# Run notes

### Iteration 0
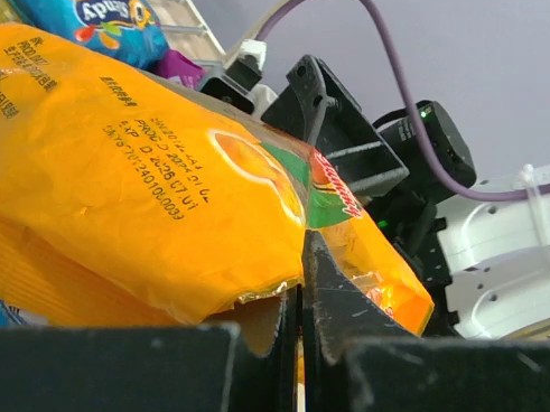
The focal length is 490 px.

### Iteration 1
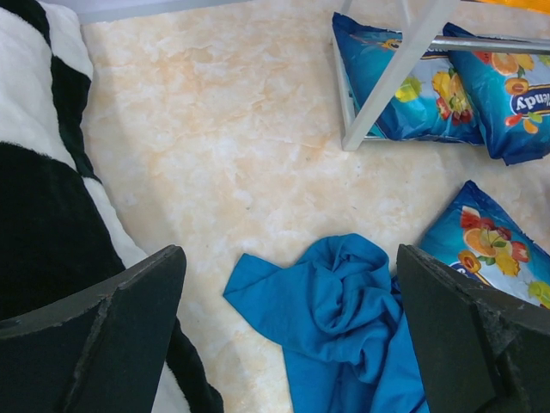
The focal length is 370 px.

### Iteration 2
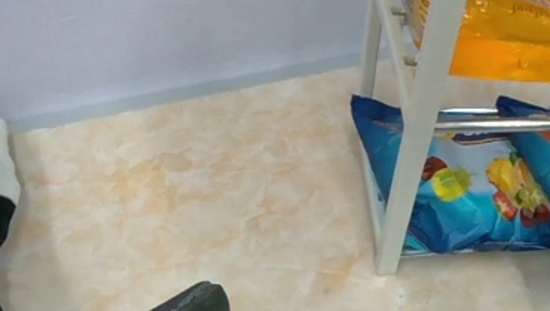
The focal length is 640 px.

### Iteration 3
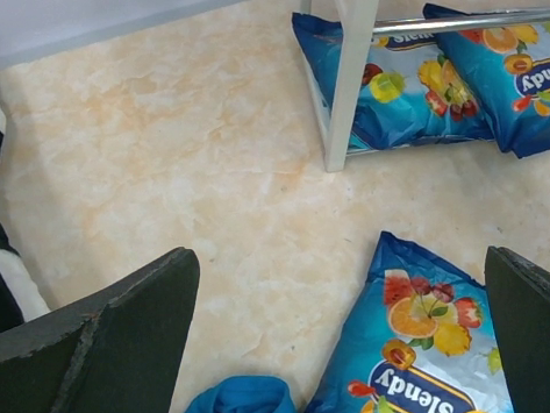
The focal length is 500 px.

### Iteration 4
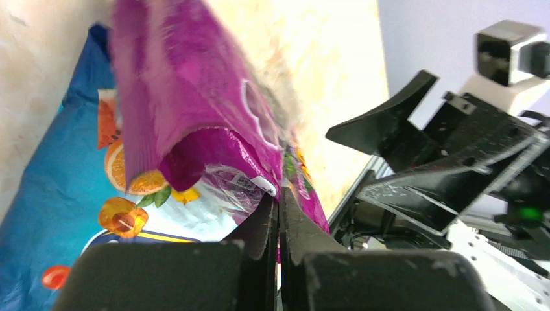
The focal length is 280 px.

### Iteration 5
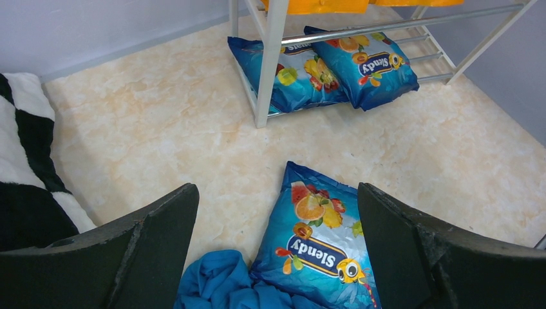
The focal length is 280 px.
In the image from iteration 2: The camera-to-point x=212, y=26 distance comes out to 70.6 cm.
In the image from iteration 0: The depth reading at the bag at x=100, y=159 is 9.6 cm.
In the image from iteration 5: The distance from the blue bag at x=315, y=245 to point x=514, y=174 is 44.6 cm.
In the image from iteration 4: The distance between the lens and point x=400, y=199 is 22.2 cm.
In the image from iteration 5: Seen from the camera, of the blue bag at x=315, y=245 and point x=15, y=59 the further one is point x=15, y=59.
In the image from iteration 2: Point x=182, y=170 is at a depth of 65.1 cm.
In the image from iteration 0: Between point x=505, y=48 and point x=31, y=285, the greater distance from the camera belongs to point x=505, y=48.
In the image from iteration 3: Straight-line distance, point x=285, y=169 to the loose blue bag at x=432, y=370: 24.4 cm.
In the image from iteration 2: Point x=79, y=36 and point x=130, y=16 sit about 5.0 cm from each other.
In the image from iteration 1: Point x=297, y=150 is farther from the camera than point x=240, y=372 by 9.2 cm.
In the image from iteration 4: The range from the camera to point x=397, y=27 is 57.8 cm.
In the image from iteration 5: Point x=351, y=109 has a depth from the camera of 55.4 cm.
